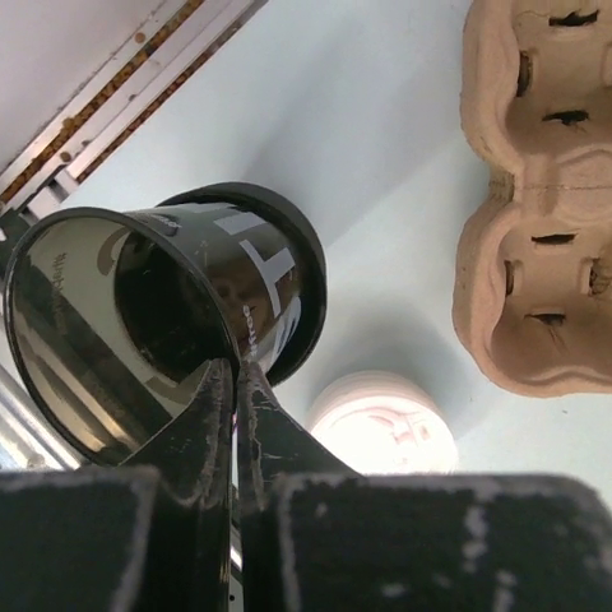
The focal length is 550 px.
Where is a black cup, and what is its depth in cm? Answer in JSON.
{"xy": [166, 287], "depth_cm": 20.6}
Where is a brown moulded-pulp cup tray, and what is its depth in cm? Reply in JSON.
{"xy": [606, 77], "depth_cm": 27.2}
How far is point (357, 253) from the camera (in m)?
0.351
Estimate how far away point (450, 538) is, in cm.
3.1
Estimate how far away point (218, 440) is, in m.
0.092
